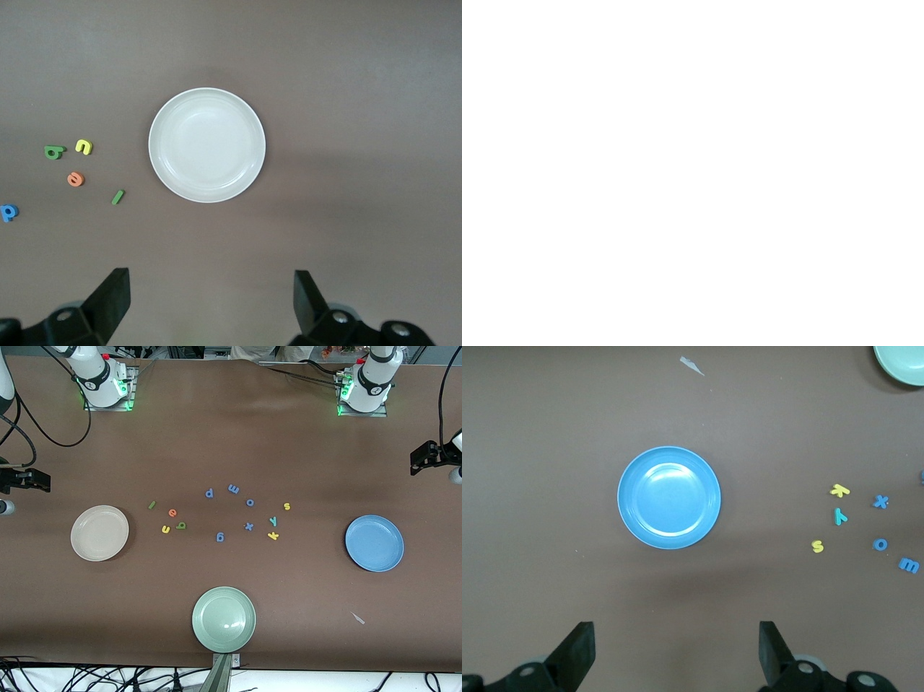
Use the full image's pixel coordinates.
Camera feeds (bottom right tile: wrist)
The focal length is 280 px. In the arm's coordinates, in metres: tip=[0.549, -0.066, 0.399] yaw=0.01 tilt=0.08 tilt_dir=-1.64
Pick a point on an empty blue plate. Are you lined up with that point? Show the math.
Empty blue plate: pixel (669, 497)
Where the gripper would land: (691, 520)
Error right in the image ≈ -0.042 m
Error up in the image ≈ 0.046 m
Image right, in the arm's axes = (cos(yaw), sin(yaw)) = (cos(0.01), sin(0.01)) = (1.000, 0.010)
Image up, in the arm's axes = (-sin(yaw), cos(yaw)) = (-0.010, 1.000)
Move = error right · image right + error up · image up = -0.042 · (1.000, 0.010) + 0.046 · (-0.010, 1.000) = (-0.042, 0.046) m
New position = tip + move = (0.549, -0.066) + (-0.042, 0.046) = (0.507, -0.020) m
Length of the move = √((-0.042)² + 0.046²) = 0.062 m
Lined up (within 0.02 m)? 0.062 ≥ 0.02, so no
